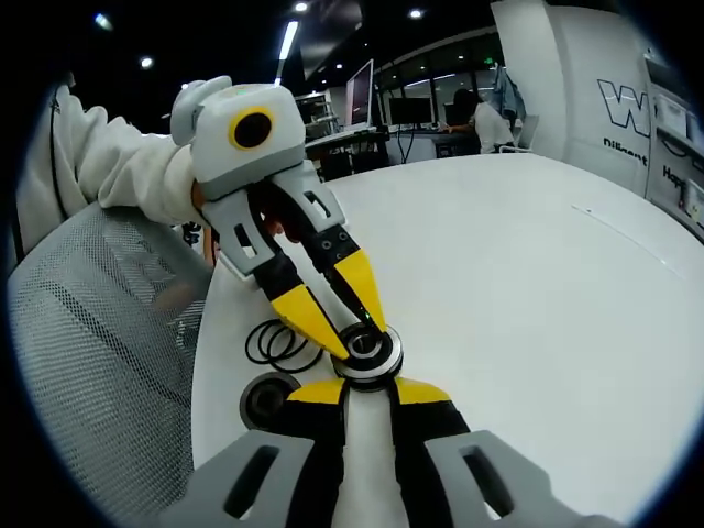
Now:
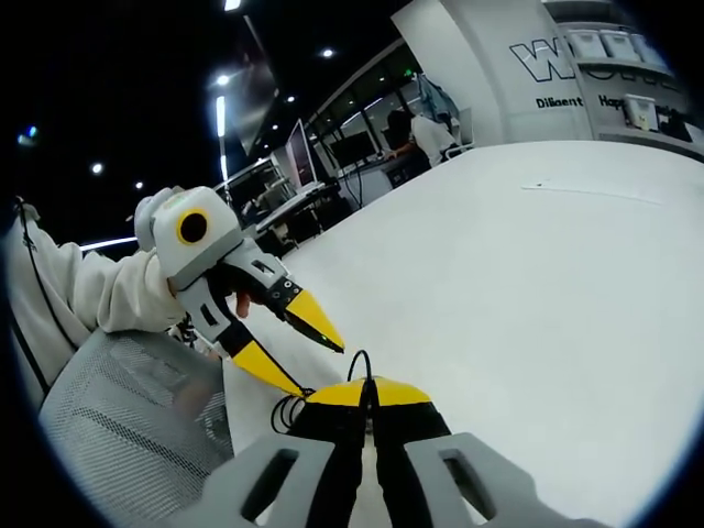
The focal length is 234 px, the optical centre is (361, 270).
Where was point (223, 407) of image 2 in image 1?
[200, 317]
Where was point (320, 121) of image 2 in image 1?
[385, 75]
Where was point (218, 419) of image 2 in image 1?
[191, 328]
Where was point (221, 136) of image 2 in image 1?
[282, 59]
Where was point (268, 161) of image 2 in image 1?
[322, 96]
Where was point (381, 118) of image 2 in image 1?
[447, 92]
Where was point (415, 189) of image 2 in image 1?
[467, 167]
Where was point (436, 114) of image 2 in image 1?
[503, 109]
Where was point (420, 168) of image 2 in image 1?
[471, 152]
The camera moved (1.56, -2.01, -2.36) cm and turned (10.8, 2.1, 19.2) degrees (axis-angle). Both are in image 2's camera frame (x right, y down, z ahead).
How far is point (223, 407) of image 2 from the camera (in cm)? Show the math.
Same point in image 1: (200, 317)
Lens distortion: too large to triangulate
Depth by eye ≈ 22.6 cm
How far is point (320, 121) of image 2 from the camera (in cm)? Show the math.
Same point in image 1: (385, 75)
Lens distortion: too large to triangulate
Depth by eye ≈ 418.7 cm
